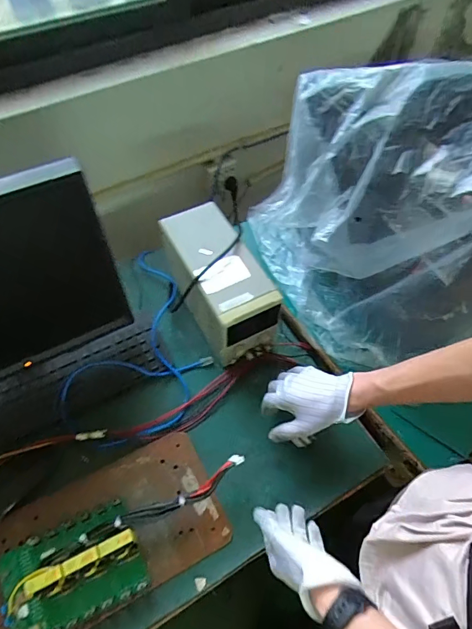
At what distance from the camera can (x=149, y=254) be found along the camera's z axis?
34.85 inches

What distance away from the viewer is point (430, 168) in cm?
47.8

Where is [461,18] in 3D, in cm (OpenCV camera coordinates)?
(68.8, -90.5, 125.2)

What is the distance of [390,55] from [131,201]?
91.2 cm

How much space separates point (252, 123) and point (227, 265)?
676mm

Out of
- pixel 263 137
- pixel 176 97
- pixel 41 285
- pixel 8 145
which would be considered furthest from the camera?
pixel 263 137

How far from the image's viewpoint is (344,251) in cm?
71.0

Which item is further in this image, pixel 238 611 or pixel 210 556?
pixel 238 611

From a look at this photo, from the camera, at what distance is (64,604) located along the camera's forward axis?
0.531 m

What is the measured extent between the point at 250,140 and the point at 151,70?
28.9 centimetres

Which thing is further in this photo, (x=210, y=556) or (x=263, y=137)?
(x=263, y=137)

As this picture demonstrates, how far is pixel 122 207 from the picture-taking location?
1.066 m

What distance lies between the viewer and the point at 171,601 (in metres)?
0.559

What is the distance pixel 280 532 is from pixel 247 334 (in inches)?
11.61

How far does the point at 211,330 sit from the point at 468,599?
1.641ft

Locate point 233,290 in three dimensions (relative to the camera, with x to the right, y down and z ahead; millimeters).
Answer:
(-4, -38, 630)

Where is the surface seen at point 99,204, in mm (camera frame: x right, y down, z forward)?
(-355, -285, 1043)

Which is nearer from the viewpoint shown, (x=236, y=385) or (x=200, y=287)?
(x=200, y=287)

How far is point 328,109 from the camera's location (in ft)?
1.970

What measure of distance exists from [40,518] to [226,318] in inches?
16.07

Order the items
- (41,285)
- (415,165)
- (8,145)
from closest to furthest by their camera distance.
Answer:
1. (415,165)
2. (41,285)
3. (8,145)

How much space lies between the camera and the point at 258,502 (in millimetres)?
616

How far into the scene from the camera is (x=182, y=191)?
1056 mm
